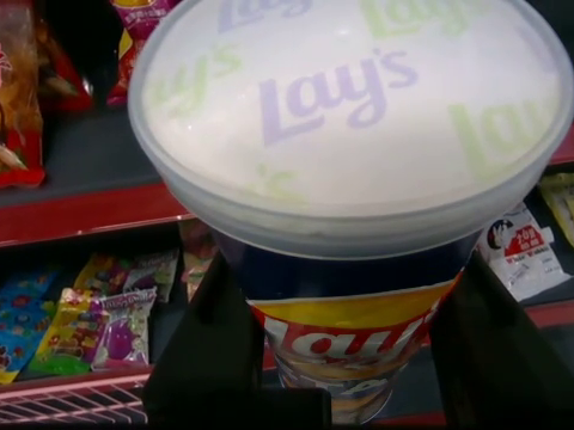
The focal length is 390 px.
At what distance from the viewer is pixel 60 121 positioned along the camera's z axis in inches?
19.78

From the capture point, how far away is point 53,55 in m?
0.508

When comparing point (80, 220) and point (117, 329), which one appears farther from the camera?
point (117, 329)

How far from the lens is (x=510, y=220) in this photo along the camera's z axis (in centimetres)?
71.1

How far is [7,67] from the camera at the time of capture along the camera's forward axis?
0.433 metres

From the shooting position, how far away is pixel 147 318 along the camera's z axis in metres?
0.731

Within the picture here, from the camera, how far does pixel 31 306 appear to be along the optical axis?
0.831 m

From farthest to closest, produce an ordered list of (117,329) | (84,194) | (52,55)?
(117,329)
(52,55)
(84,194)

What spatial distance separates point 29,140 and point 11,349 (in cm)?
55.1

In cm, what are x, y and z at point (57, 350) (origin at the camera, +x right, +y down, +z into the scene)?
(-42.3, 25.3, 74.2)

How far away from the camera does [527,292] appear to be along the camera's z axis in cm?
65.9

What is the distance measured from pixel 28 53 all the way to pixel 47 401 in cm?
61.9

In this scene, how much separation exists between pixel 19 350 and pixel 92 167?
0.570 metres

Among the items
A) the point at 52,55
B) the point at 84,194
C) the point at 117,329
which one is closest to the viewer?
the point at 84,194

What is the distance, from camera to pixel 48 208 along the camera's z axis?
15.60 inches

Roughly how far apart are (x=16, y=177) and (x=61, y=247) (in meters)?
0.553

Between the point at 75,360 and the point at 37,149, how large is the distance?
45.9 cm

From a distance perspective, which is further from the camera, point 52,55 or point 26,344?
point 26,344

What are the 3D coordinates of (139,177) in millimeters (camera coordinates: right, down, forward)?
(-141, -36, 386)

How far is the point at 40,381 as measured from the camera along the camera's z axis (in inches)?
28.28

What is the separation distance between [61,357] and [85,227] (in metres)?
0.467

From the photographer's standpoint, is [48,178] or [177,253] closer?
[48,178]

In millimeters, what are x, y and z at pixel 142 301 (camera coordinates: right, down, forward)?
(-270, 165, 751)
